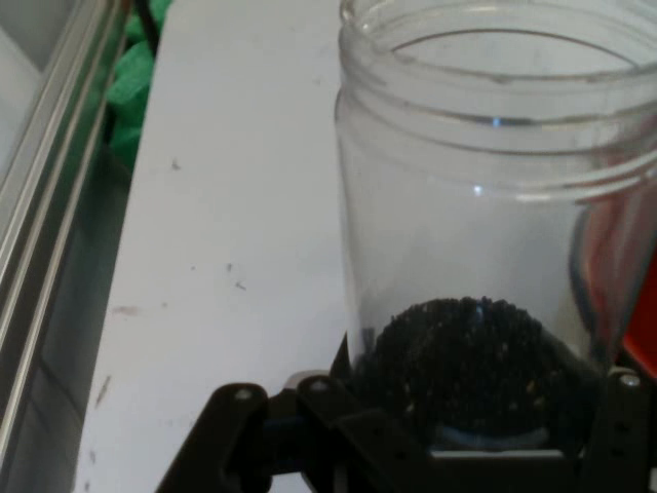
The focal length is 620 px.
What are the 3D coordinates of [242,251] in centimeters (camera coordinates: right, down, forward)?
(-5.4, 0.3, 38.6)

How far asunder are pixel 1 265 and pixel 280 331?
1.021 ft

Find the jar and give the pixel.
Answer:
(482,216)

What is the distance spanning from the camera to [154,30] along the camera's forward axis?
683 millimetres

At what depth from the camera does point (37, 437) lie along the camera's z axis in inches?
23.08

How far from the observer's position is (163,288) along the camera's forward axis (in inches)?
15.64

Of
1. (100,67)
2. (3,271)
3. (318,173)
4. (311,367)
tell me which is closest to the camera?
(311,367)

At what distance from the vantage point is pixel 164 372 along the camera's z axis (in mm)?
352

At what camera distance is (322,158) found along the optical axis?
0.408 meters

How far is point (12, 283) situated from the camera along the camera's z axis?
1.715 feet

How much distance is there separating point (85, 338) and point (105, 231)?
0.513 ft

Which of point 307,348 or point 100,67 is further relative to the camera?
point 100,67

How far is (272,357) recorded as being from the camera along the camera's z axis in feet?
1.063

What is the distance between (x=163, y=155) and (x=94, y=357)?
1.017ft

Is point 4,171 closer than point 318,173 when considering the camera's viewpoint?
No

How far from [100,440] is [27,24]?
640 mm

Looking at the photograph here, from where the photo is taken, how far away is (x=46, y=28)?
2.691 ft

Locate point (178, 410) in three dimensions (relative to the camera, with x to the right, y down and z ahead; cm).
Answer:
(-8.0, 8.7, 33.1)
